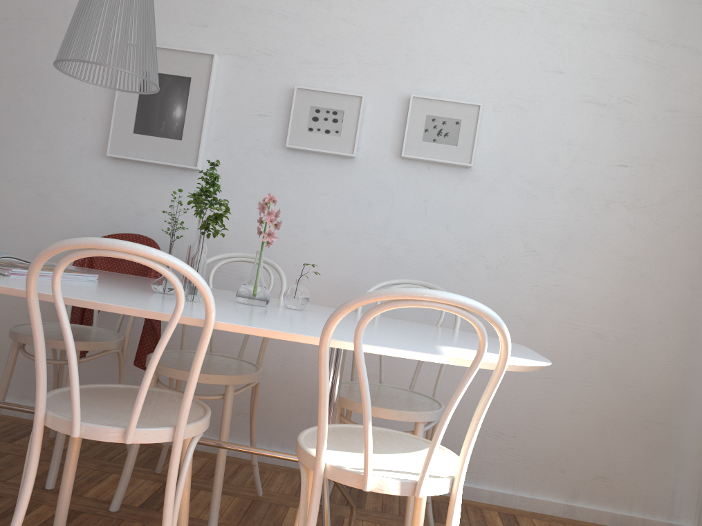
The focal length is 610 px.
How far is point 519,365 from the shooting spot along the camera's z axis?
4.67 feet

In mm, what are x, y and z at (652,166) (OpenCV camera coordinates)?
(1296, -413, 2643)

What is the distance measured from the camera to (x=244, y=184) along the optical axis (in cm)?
278

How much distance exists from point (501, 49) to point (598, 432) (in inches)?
67.8

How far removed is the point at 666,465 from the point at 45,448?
2.62 metres

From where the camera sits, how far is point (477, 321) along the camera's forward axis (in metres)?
1.19

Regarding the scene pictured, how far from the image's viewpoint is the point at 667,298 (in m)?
2.63

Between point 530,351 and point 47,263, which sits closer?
point 530,351

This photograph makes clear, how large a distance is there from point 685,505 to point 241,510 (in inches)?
74.1

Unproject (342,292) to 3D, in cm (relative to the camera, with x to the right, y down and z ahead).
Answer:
(-4, 13, 274)

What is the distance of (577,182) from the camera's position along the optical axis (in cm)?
267

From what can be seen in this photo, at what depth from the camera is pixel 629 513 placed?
263cm

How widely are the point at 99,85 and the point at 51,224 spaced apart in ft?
3.80

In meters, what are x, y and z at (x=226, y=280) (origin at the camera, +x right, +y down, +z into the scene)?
(-0.56, 0.08, 2.78)

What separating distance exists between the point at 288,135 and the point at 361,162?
34 centimetres

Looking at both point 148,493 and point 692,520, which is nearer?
point 148,493

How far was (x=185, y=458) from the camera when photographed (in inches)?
55.8

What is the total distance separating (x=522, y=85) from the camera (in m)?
2.69

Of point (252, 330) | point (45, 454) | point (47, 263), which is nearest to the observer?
point (252, 330)

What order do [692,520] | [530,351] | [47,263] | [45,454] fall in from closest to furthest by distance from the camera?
[530,351] → [47,263] → [45,454] → [692,520]

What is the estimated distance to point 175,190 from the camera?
2.80m

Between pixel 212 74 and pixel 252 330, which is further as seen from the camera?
pixel 212 74

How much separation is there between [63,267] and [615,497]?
8.01ft
